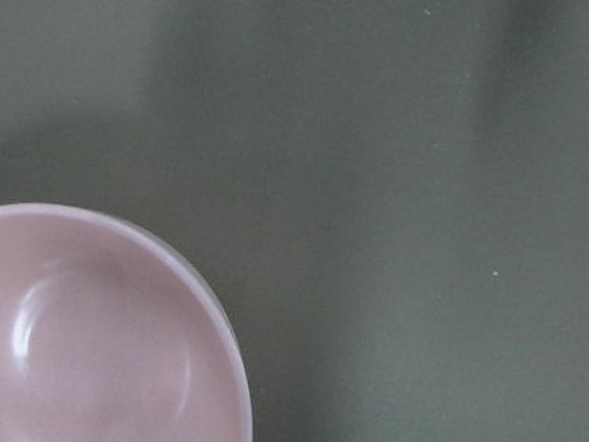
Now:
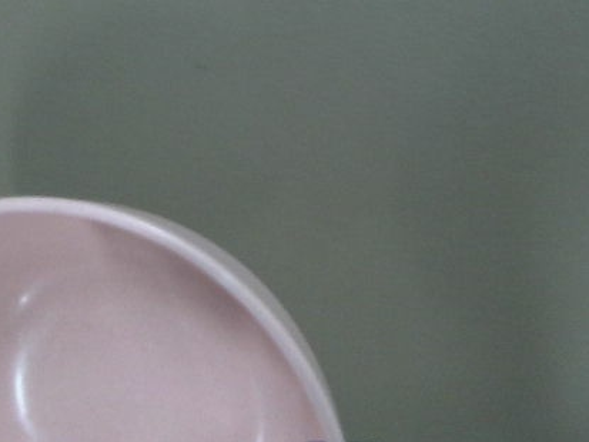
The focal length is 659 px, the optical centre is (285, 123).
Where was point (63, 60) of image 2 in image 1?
out of view
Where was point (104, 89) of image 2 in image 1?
out of view
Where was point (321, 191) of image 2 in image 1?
out of view
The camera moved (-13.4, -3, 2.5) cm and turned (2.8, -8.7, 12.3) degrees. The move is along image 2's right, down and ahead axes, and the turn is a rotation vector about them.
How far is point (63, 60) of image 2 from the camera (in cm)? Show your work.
In image 1: out of view, so can't triangulate
Depth ~ 28.6 cm
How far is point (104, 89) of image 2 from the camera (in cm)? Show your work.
In image 1: out of view, so can't triangulate
Depth ~ 28.2 cm
